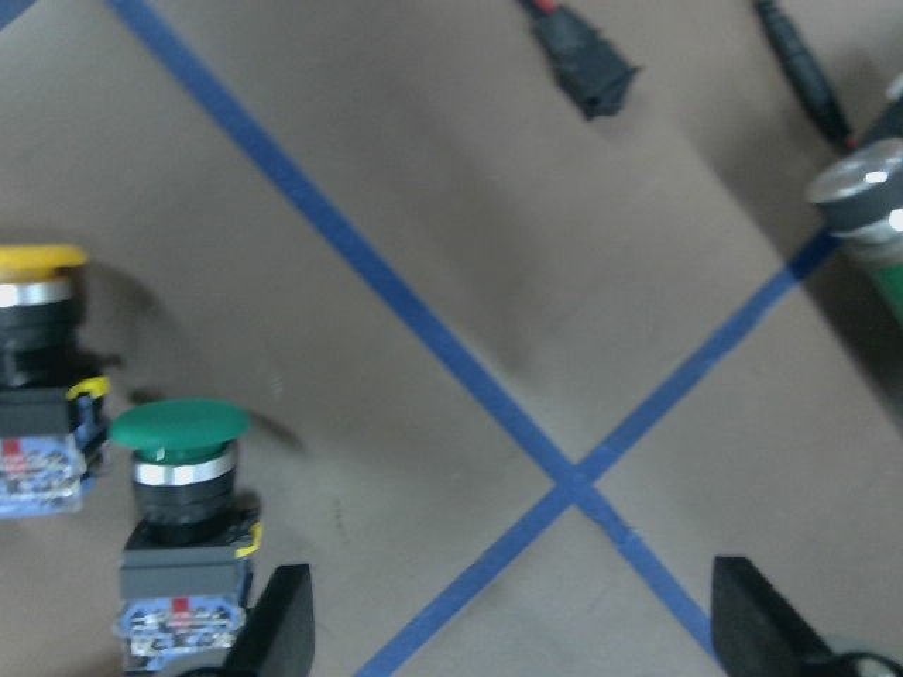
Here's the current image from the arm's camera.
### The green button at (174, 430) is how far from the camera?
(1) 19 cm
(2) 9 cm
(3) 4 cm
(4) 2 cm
1

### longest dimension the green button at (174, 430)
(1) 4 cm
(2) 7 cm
1

